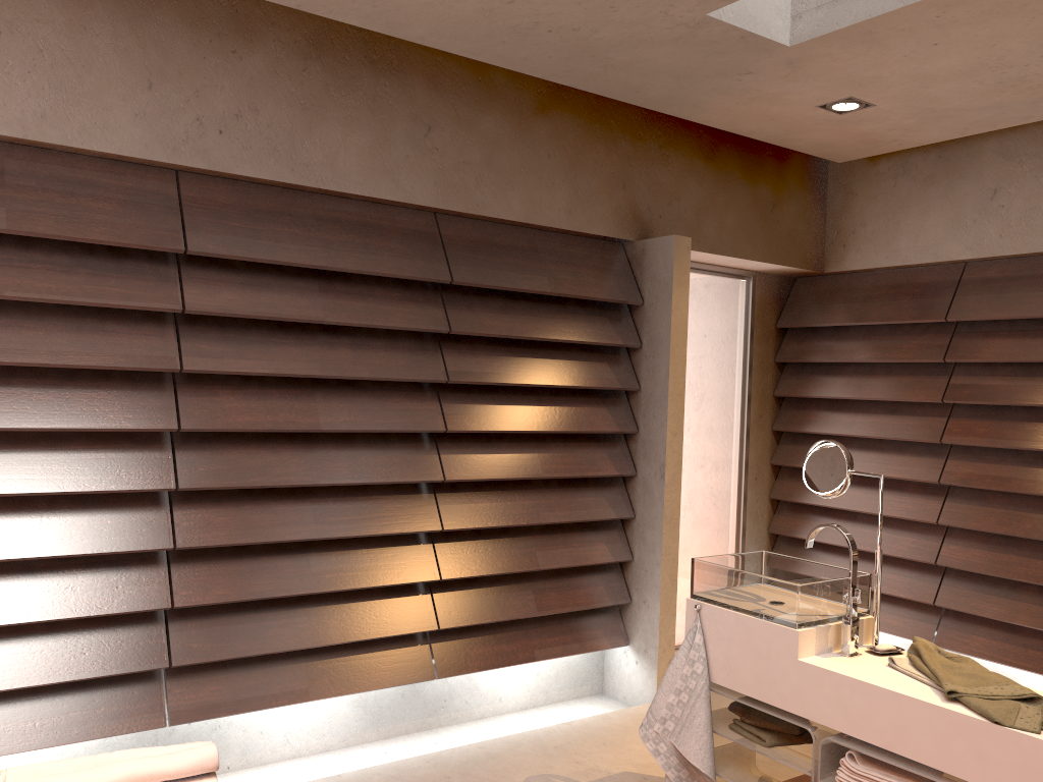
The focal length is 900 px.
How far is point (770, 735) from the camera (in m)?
2.68
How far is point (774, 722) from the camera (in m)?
2.71
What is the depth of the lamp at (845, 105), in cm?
361.7
